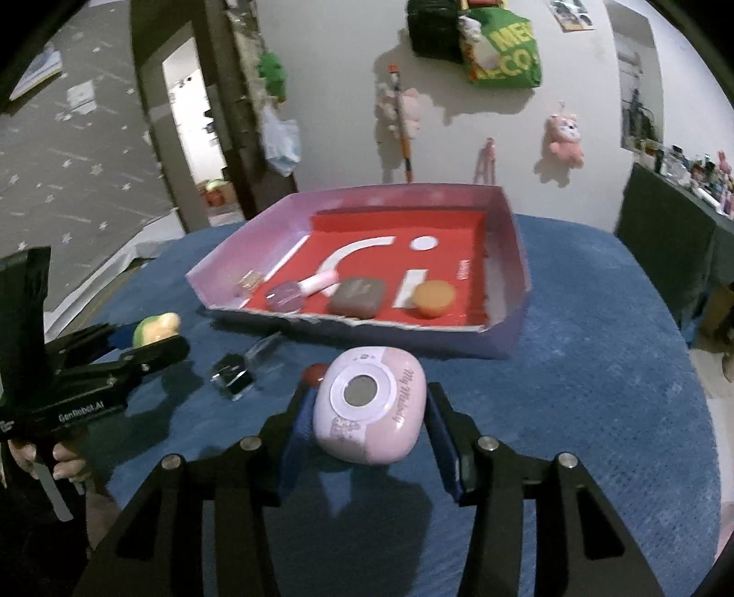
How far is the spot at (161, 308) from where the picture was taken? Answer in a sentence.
The depth of the spot at (161, 308) is 356 millimetres.

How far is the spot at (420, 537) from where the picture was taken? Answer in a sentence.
The depth of the spot at (420, 537) is 119 millimetres.

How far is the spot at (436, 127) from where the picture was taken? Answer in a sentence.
The depth of the spot at (436, 127) is 1049 millimetres.

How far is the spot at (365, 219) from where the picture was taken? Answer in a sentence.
The depth of the spot at (365, 219) is 380 millimetres.

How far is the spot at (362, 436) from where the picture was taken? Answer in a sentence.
The depth of the spot at (362, 436) is 96 millimetres.

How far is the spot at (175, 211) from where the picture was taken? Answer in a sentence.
The depth of the spot at (175, 211) is 747 millimetres.

